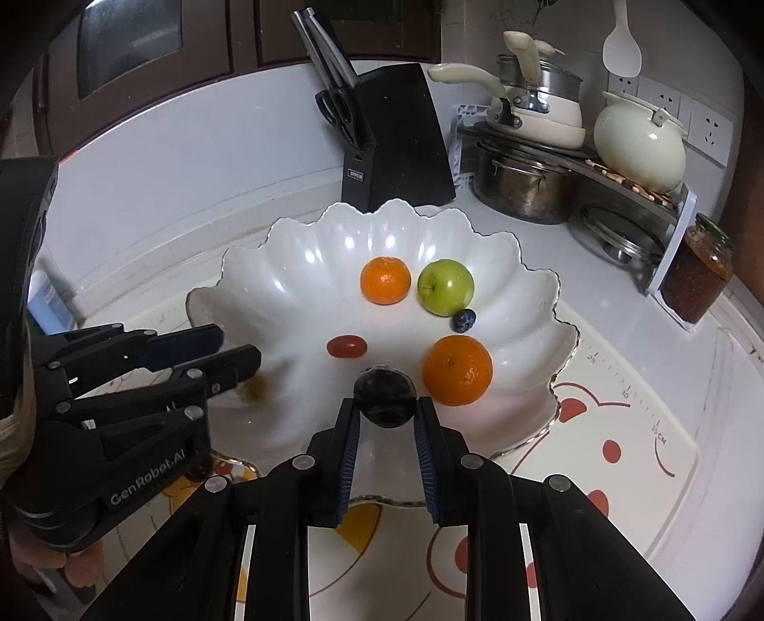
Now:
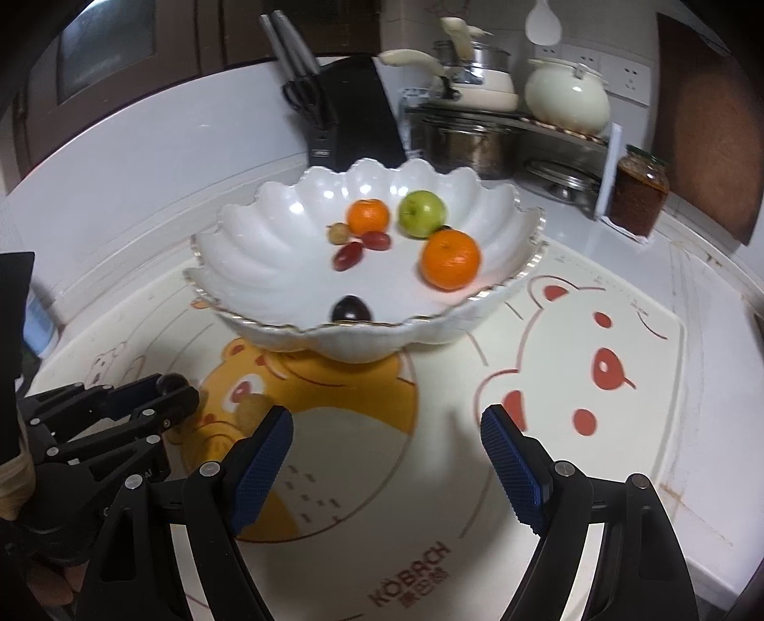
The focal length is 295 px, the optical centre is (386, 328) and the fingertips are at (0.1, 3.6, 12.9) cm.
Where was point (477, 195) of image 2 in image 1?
[511, 277]
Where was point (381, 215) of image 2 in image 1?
[399, 283]
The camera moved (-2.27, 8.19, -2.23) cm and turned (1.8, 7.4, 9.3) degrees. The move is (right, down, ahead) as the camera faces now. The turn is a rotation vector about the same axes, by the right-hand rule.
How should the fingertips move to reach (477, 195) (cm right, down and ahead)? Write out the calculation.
Same point in image 1: (511, 277)
Lens distortion: too large to triangulate
Estimated depth ≈ 27.0 cm
Right of the camera ≈ 9.4 cm
Down from the camera ≈ -13.7 cm
From the fingertips = (right, down, depth) - fingertips = (9.4, -13.7, 27.0) - (0.1, 3.6, 12.9) = (9.3, -17.3, 14.1) cm
Between the fingers? no
